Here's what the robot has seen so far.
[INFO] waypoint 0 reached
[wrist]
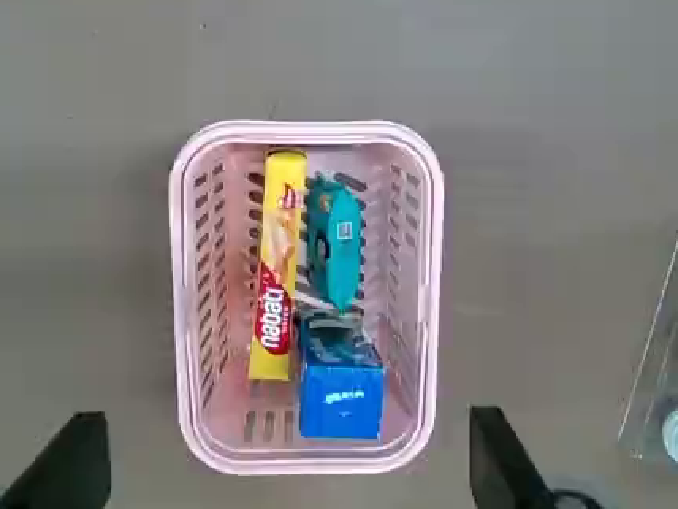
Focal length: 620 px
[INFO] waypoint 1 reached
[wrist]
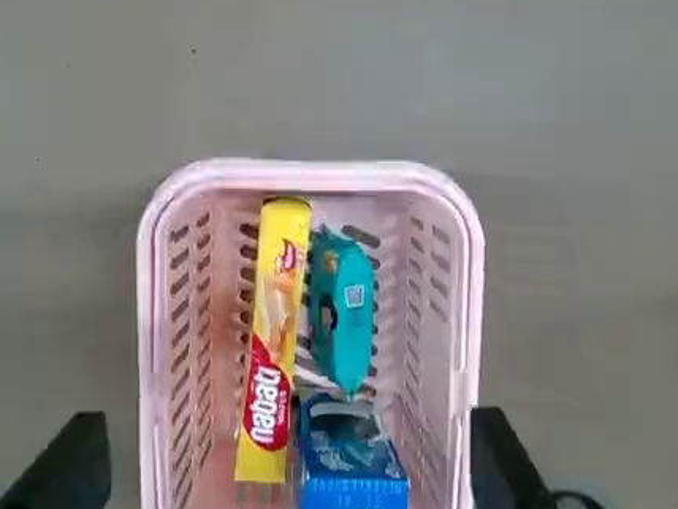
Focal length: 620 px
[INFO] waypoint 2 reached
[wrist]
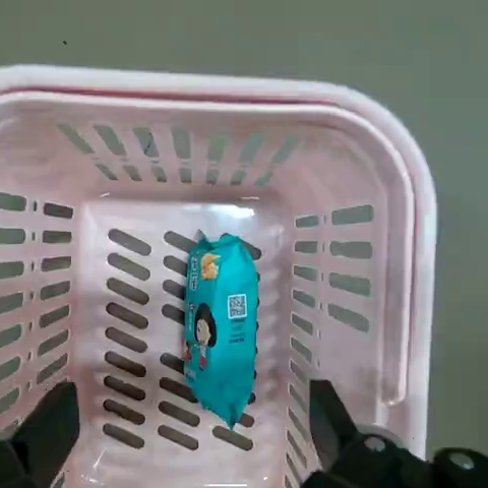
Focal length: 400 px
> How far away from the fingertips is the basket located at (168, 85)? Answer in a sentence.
The distance from the fingertips to the basket located at (168, 85) is 11.4 cm.
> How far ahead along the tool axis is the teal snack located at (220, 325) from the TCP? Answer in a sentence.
Along the gripper's pointing direction, the teal snack located at (220, 325) lies ahead of the fingertips by 9.0 cm.
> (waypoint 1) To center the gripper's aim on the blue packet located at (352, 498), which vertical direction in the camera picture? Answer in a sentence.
To line up on the blue packet located at (352, 498), the camera view shows the gripper should go down.
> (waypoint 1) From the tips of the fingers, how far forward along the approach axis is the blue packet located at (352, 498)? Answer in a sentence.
Only counting the approach direction, the blue packet located at (352, 498) is forward of the fingertip plane by 17.1 cm.
